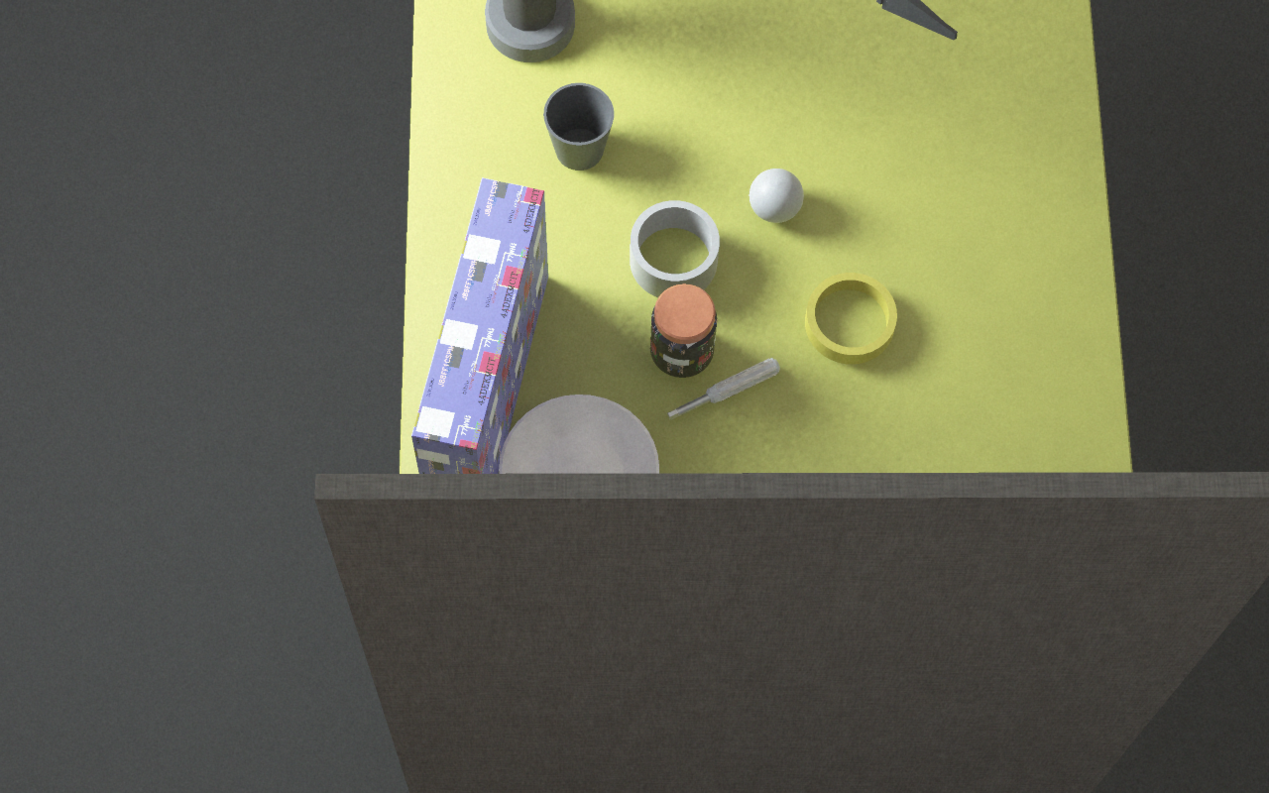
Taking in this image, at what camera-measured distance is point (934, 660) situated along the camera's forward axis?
2.211 meters

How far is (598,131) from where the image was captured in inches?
101.13

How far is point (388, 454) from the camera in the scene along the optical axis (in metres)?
3.445

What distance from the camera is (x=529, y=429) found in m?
2.437

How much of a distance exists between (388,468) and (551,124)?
1.016 metres

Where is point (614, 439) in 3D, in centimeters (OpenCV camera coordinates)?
(-2.0, 4.3, 244.4)

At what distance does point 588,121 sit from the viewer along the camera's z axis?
2.568 m

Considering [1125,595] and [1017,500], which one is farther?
[1125,595]

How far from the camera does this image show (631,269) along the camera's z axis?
2.523m

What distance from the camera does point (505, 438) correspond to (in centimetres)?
243.5

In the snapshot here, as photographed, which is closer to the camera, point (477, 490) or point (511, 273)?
point (477, 490)

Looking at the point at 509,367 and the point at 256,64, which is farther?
the point at 256,64

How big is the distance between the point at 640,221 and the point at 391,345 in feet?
3.555

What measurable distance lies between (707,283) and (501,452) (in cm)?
28.4

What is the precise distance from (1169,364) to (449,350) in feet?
5.117

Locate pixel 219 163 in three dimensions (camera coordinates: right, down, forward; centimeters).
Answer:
(-61.9, -34.8, 361.8)

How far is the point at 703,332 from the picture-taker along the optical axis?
239.2 centimetres
